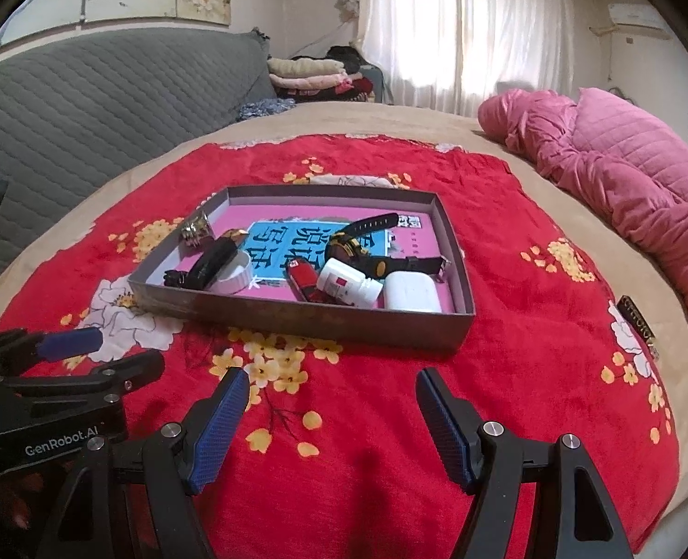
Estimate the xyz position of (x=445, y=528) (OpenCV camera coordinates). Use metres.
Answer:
(0.057, 0.132, 0.103)

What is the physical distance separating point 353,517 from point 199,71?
145.7cm

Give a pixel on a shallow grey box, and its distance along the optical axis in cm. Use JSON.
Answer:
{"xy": [303, 320], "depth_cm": 20.4}

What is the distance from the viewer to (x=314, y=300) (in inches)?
8.75

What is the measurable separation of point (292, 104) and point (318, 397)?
1687mm

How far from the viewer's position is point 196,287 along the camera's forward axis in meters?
0.211

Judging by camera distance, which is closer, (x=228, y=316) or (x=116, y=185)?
(x=228, y=316)

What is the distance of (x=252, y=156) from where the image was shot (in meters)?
0.589

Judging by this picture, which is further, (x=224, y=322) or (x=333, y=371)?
(x=224, y=322)

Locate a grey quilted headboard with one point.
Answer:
(85, 103)

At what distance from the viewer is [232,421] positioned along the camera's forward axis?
89mm

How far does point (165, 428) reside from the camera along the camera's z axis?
0.066 m

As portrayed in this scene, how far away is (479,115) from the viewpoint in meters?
0.925

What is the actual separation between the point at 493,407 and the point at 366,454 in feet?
0.304

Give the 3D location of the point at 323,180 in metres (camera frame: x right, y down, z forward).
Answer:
(-0.032, -0.155, 0.428)

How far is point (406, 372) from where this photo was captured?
0.632ft

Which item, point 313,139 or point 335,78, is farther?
point 335,78

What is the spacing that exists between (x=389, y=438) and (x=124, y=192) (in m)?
0.714

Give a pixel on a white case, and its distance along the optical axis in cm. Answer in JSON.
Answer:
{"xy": [410, 292], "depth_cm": 21.3}

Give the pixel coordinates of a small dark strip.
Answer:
(637, 323)

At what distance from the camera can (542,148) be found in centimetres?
61.8
